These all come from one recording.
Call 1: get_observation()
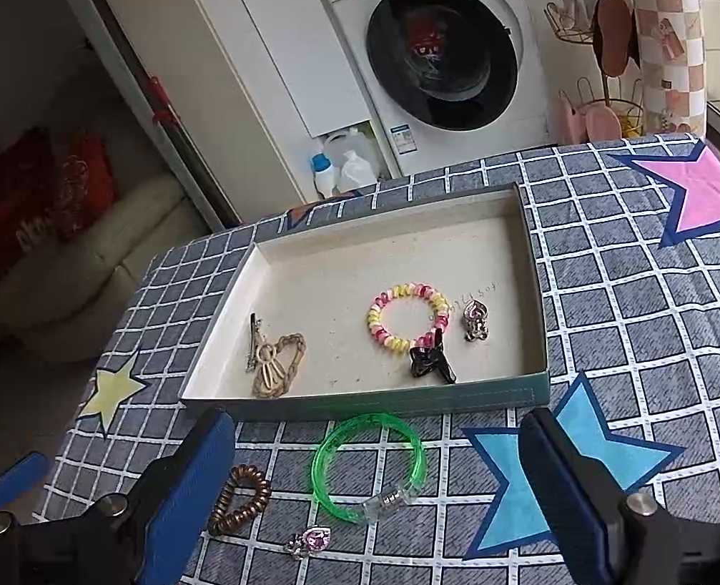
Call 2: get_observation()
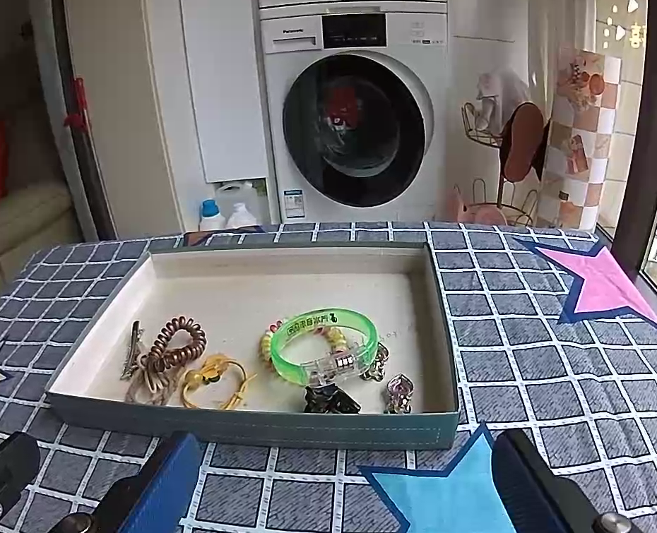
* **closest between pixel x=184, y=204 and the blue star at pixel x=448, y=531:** The blue star at pixel x=448, y=531.
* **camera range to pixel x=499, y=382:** 29.0 centimetres.
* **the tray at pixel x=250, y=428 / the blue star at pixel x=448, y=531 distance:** 13.1 centimetres.
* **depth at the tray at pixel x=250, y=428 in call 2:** 24.7 centimetres.
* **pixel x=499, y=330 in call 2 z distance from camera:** 34.0 centimetres.
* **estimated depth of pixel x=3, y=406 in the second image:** 29.3 centimetres.
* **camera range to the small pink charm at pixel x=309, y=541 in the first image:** 23.9 centimetres.
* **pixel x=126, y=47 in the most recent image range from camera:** 99.8 centimetres.
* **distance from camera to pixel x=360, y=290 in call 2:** 39.8 centimetres.
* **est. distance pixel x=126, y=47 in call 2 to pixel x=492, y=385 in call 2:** 120.3 centimetres.
